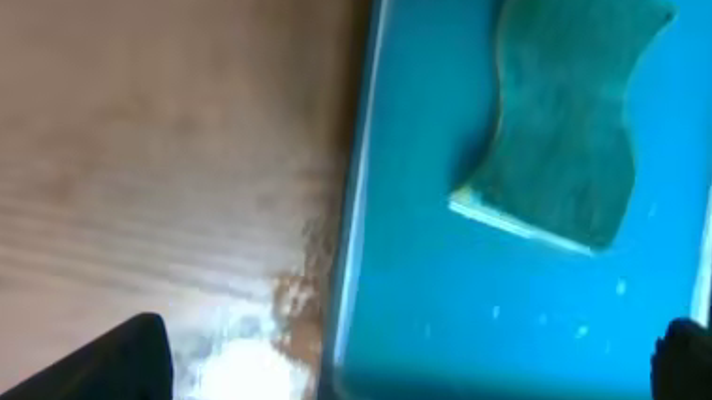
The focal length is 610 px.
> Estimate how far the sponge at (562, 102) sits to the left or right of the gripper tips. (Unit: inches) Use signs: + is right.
2.5
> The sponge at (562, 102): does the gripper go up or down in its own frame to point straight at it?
down
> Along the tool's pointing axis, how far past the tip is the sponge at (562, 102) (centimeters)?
16.9
